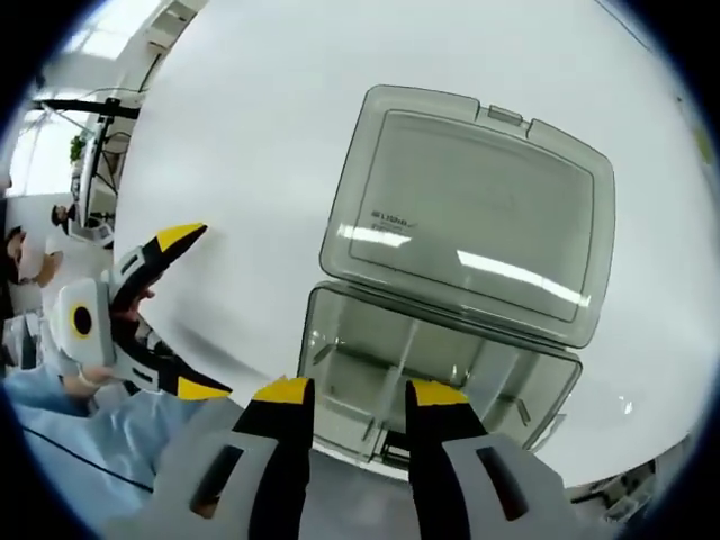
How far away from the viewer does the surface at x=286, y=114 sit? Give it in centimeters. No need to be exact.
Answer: Roughly 16 centimeters from the viewpoint.
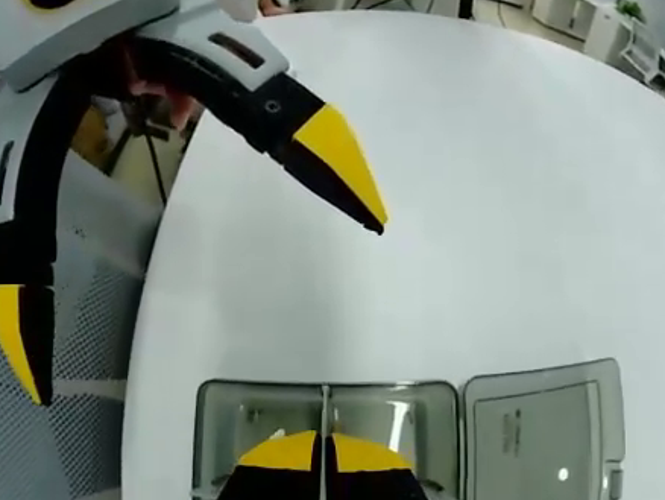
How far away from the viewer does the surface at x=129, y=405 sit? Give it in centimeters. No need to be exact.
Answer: Roughly 16 centimeters from the viewpoint.
